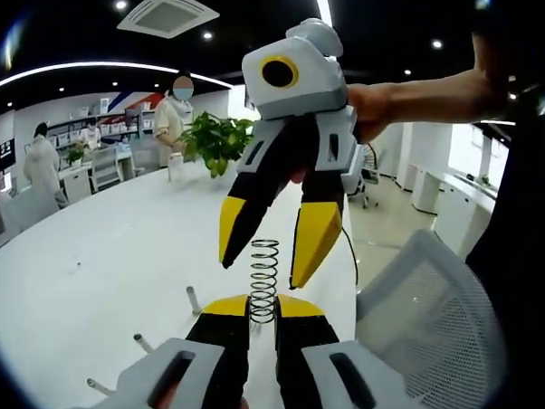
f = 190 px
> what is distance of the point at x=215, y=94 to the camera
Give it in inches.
Approximately 218.8 in.
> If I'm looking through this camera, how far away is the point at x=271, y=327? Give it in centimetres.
23.9 cm or so.
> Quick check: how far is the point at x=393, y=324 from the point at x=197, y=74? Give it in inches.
Around 238.3 in.
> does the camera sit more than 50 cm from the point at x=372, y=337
no
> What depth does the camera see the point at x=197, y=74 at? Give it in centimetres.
That's 423.2 cm.
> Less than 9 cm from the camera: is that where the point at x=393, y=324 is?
no
